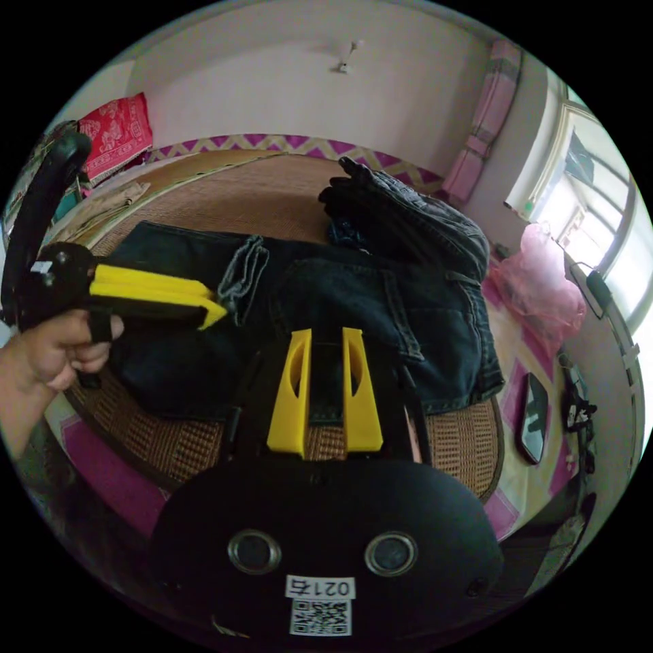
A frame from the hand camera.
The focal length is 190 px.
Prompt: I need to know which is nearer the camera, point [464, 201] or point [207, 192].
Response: point [207, 192]

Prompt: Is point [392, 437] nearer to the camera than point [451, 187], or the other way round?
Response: point [392, 437]

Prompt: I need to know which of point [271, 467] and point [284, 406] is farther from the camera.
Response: point [284, 406]

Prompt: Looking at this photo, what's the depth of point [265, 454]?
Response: 5.7 cm

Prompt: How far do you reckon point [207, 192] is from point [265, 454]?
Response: 67.1 cm

